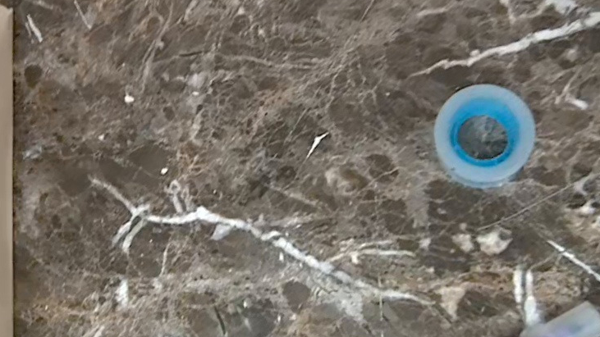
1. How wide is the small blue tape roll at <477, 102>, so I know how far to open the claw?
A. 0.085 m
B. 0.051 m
B. 0.051 m
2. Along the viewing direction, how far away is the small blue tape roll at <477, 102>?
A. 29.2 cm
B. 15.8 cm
A. 29.2 cm
